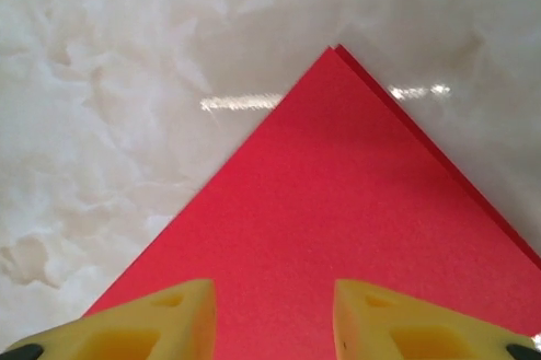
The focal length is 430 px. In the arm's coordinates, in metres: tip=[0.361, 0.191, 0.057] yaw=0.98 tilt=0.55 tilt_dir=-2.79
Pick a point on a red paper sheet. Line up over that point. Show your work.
Red paper sheet: at (336, 192)
Spot straight below the gripper: (342, 229)
Error right in the picture: about -0.002 m
Error up in the picture: about 0.012 m
Picture right, in the arm's axes = (cos(yaw), sin(yaw)) = (cos(0.98), sin(0.98)) = (0.557, 0.830)
Picture up, in the arm's axes = (-sin(yaw), cos(yaw)) = (-0.830, 0.557)
Move = error right * picture right + error up * picture up = -0.002 * (0.557, 0.830) + 0.012 * (-0.830, 0.557) = (-0.011, 0.005) m
Goal = tip + move = (0.361, 0.191) + (-0.011, 0.005) = (0.350, 0.196) m
Length of the move = sqrt((-0.011)^2 + 0.005^2) = 0.012 m
Lined up before the move (within 0.02 m)? 0.012 < 0.02, so yes
